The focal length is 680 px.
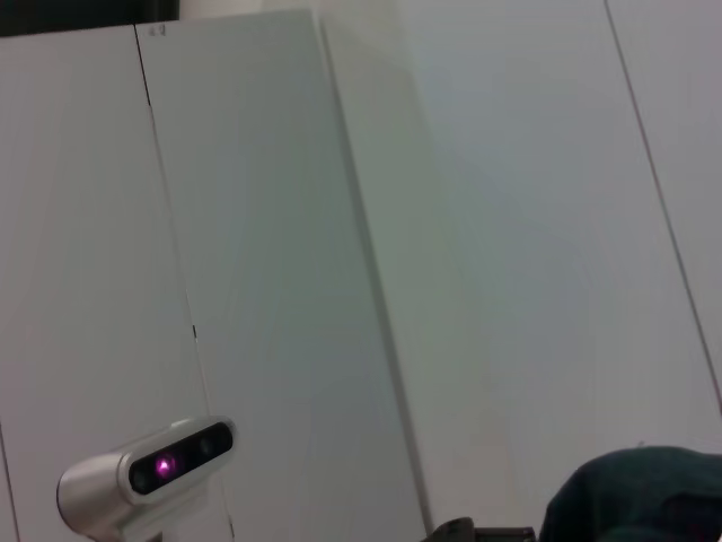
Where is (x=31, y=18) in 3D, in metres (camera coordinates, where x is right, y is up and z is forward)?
(-1.593, 1.201, 3.247)

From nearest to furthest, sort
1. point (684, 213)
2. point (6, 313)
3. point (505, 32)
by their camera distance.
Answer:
1. point (684, 213)
2. point (505, 32)
3. point (6, 313)

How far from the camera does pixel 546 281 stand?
2.284ft

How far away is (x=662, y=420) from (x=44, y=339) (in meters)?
0.797

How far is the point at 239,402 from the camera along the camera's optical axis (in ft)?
3.249

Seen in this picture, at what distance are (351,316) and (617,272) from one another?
0.519 meters

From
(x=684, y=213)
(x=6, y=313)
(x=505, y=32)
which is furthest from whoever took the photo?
(x=6, y=313)

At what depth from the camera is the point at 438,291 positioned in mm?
918

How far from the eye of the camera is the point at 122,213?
39.93 inches

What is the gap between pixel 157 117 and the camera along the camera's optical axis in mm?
1056

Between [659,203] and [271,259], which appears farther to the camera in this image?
[271,259]

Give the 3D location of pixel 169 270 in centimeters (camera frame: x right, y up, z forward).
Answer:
(-29.4, 0.4, 101.0)

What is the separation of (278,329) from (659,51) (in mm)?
670

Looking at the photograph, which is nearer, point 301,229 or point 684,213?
point 684,213

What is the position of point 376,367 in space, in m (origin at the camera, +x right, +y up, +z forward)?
(0.011, -0.145, 1.046)

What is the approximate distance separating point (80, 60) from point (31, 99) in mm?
95

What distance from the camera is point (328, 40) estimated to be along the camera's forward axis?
112.1cm

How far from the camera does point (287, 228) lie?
1.059 meters

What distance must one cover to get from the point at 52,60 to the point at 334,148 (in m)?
0.445

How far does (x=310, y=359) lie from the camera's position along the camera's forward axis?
102.6 cm

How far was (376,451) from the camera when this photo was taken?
3.340 feet

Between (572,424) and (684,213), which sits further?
(572,424)

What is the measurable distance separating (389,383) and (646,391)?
50.0 cm
